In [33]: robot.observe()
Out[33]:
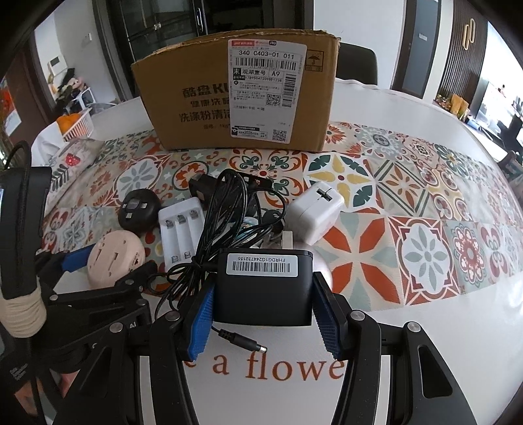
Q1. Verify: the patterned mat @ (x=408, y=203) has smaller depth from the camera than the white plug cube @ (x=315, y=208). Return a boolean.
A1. false

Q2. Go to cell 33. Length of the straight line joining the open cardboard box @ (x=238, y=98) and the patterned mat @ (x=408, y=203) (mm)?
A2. 233 mm

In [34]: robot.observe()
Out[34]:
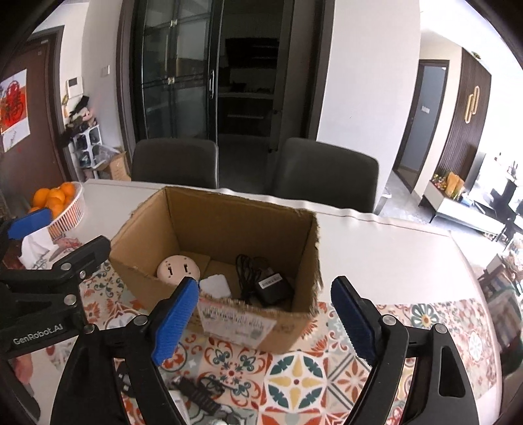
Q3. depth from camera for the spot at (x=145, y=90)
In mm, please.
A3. 1135 mm

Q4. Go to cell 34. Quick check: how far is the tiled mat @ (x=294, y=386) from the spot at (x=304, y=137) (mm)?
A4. 1400 mm

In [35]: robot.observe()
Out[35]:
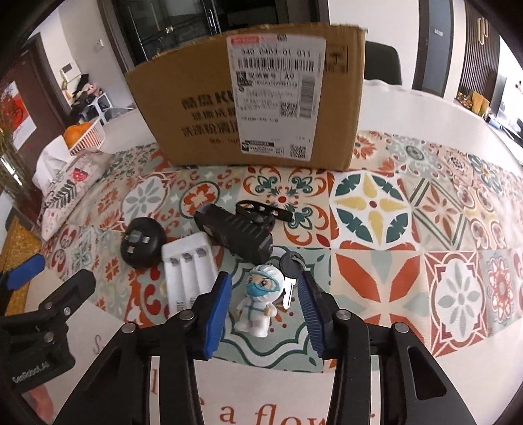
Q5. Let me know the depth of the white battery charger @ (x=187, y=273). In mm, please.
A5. 161 mm

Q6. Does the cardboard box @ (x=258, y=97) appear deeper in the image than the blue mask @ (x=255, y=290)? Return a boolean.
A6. true

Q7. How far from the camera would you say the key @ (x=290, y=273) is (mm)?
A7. 148 mm

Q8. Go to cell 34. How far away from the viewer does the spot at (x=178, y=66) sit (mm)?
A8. 1023 mm

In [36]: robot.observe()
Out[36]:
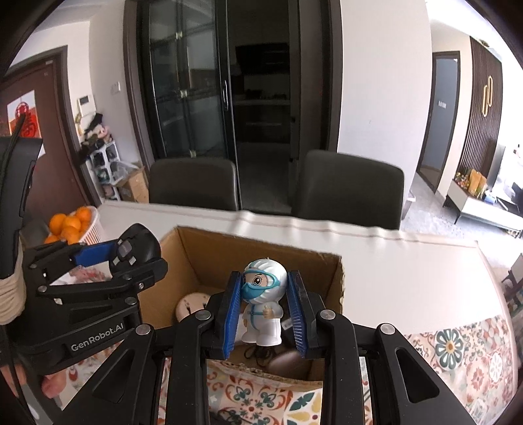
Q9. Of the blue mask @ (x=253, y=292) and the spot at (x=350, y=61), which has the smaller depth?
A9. the blue mask @ (x=253, y=292)

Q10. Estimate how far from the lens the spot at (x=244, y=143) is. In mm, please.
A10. 3146 mm

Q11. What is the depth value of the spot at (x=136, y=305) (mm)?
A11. 87 mm

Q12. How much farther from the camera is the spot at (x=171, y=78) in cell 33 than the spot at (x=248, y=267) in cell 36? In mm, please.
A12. 49 mm

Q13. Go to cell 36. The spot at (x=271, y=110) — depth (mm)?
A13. 2736 mm

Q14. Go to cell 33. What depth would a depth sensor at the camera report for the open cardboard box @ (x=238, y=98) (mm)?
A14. 189 mm

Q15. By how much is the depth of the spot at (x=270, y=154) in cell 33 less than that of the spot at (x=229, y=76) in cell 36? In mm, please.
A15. 809 mm

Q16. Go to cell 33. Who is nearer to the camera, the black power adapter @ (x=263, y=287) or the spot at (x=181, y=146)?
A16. the black power adapter @ (x=263, y=287)

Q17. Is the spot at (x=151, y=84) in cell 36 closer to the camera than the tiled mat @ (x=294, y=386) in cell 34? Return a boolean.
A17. false

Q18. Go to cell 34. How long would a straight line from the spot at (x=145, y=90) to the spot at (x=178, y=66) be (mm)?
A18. 351 mm

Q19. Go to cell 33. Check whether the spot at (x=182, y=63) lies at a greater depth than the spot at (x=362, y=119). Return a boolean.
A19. false

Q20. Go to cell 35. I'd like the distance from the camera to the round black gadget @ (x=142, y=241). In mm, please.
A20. 164 mm

